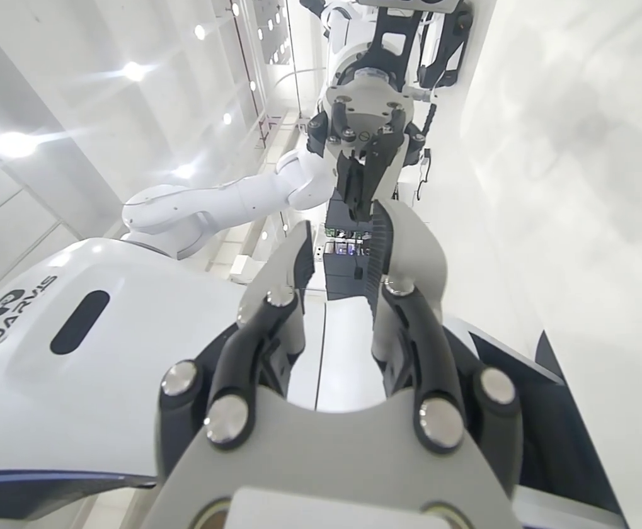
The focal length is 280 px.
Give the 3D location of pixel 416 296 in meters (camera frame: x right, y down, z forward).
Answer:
(0.029, 0.009, 0.086)

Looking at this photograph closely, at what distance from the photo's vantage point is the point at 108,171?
4158mm

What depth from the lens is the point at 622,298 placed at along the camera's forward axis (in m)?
0.183

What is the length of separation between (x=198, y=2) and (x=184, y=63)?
4.041 ft

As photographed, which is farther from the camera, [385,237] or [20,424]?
[20,424]

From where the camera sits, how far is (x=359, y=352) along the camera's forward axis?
0.356 m

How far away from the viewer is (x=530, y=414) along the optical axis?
528mm

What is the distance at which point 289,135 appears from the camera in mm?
7076

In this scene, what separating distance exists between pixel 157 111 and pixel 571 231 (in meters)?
5.728

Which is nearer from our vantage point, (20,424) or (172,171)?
(20,424)

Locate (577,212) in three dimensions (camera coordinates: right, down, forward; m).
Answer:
(0.213, -0.044, 0.216)

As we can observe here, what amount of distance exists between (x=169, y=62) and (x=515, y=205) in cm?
600.6

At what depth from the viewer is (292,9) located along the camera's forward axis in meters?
5.249

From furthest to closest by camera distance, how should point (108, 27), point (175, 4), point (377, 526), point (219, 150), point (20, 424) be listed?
point (219, 150), point (175, 4), point (108, 27), point (20, 424), point (377, 526)

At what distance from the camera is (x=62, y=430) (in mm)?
315

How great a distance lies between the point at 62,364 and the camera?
0.323 m

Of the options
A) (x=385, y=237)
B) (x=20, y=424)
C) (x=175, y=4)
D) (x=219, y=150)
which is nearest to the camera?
(x=385, y=237)

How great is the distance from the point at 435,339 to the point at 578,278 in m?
0.229

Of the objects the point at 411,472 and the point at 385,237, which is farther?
the point at 385,237

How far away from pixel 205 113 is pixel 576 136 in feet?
20.943

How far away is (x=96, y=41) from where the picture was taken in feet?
11.541

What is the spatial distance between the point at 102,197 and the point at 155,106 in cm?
165.9

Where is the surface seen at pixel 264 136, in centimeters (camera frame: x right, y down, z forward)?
(-147.8, -343.4, 709.1)
